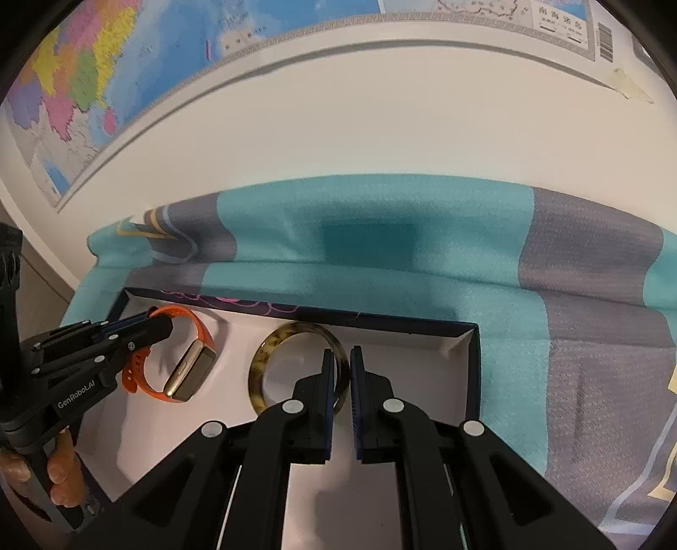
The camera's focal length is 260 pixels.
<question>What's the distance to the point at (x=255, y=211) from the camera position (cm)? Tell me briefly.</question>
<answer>Somewhere near 20.0 cm.</answer>
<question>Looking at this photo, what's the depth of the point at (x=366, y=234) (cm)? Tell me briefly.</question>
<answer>Somewhere near 18.8 cm.</answer>
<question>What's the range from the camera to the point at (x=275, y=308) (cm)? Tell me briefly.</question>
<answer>About 14.0 cm.</answer>
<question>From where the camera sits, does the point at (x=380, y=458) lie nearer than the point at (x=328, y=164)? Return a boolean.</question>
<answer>True</answer>
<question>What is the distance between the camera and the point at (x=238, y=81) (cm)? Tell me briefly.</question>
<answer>Approximately 12.4 cm.</answer>
